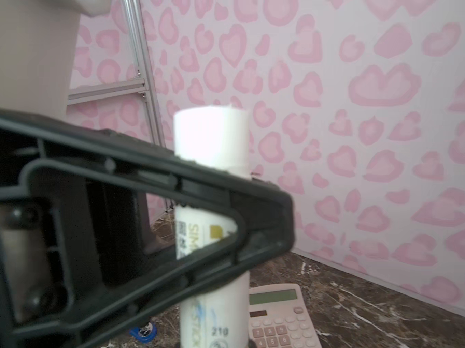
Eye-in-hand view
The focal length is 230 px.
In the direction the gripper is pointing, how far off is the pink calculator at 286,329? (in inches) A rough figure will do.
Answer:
The axial distance from the jaws to the pink calculator at 286,329 is 8 inches.
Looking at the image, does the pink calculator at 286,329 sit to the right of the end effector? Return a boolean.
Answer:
True
